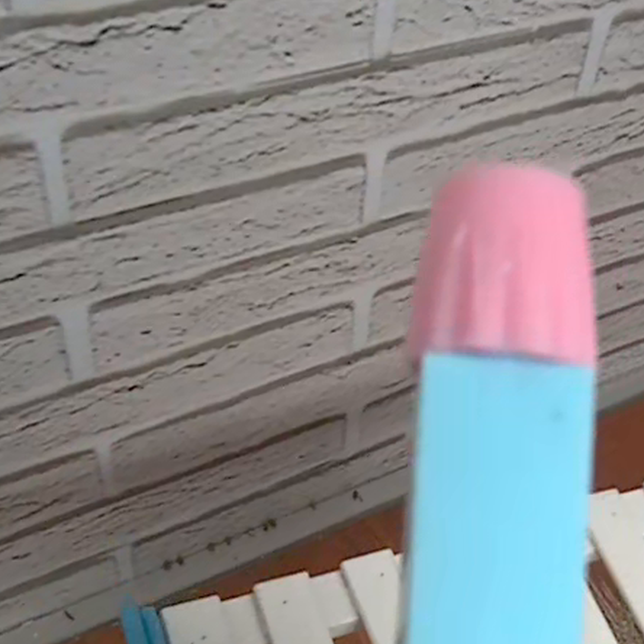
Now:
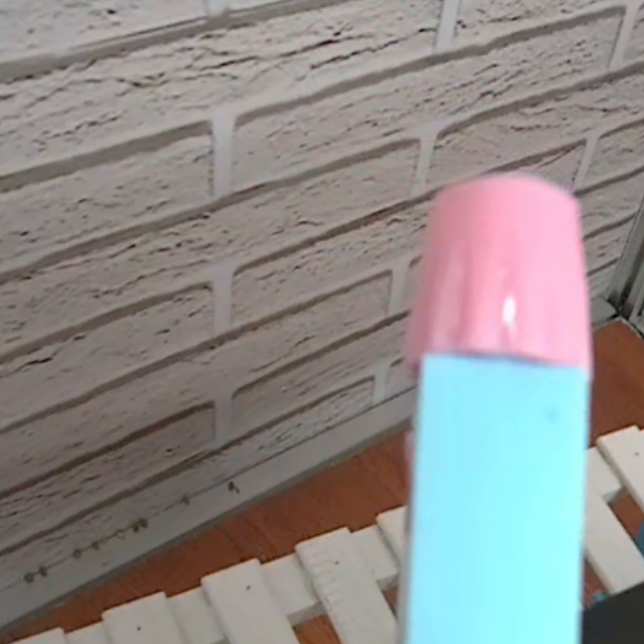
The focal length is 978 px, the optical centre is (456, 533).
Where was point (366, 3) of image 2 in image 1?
[515, 50]
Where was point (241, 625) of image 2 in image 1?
[374, 608]
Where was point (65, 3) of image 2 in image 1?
[249, 46]
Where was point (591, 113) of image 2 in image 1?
out of view
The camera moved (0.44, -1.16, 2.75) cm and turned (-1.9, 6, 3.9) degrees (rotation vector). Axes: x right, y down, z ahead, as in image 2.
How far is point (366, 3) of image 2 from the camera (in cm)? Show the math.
Same point in image 1: (515, 50)
Lens distortion: small, but non-square pixels can throw off triangulation
Depth by eye ≈ 50.4 cm
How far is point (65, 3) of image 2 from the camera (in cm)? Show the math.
Same point in image 1: (249, 46)
Lens distortion: small, but non-square pixels can throw off triangulation
Depth by eye ≈ 40.4 cm
